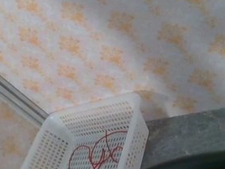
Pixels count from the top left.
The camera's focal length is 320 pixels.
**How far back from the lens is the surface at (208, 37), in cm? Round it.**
Looks like 56 cm.

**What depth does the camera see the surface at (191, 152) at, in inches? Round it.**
26 in from the camera.

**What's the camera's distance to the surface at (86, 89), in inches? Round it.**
Looks like 31 in.

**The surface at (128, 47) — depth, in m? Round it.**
About 0.63 m.

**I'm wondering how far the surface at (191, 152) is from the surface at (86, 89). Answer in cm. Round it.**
Around 29 cm, point to point.

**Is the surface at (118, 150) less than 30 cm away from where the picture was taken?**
no

